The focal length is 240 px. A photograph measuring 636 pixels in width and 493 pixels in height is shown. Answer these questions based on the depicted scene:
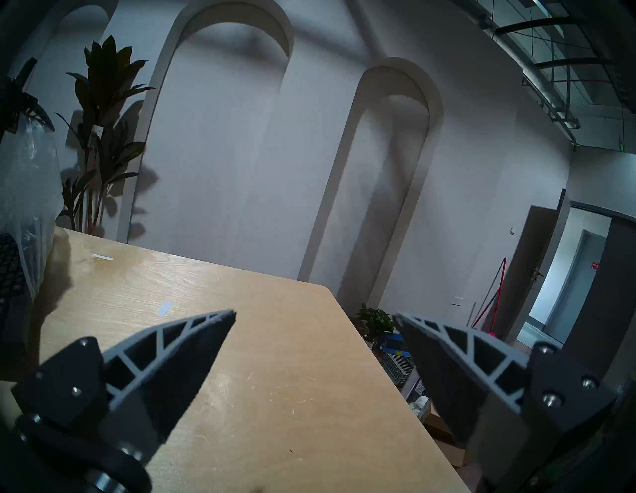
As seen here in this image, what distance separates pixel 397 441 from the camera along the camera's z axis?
26.3 cm

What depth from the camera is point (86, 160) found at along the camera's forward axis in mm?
1175

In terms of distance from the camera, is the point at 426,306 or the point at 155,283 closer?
the point at 155,283

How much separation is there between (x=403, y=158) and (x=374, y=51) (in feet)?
2.830

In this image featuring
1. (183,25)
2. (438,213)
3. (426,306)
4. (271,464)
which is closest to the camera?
(271,464)

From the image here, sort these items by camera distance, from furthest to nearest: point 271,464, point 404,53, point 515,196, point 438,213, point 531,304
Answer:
point 531,304 > point 515,196 > point 438,213 > point 404,53 > point 271,464

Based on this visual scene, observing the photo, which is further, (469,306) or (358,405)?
(469,306)

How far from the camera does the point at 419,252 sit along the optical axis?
82.21 inches

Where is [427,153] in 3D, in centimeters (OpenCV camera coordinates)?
(95.4, -78.1, 195.9)

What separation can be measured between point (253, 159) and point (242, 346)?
5.278ft

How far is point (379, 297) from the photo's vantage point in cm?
212.1

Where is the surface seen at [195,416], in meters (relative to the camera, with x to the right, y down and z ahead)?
(-0.122, 0.176, 0.222)

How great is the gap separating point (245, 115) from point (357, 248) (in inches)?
54.39

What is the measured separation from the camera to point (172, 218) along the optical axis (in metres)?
1.687

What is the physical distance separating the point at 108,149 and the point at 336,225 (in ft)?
5.502

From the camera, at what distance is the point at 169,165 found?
1593 mm

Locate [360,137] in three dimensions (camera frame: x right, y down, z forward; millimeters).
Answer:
(368, -867, 1890)

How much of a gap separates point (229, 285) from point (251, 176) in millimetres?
1390

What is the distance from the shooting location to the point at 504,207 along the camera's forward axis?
2497 mm

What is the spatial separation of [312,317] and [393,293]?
1.794 meters

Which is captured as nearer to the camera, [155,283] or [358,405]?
[358,405]

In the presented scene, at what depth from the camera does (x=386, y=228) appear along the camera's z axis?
216.5 centimetres

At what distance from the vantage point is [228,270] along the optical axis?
23.18 inches
